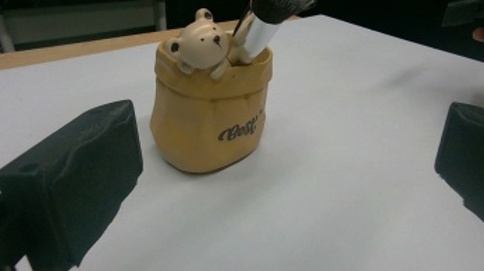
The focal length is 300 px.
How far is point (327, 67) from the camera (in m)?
0.42
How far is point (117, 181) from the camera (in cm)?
7.5
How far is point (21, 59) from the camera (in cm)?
36.4
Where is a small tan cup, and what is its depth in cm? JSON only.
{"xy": [209, 111], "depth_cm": 18.6}
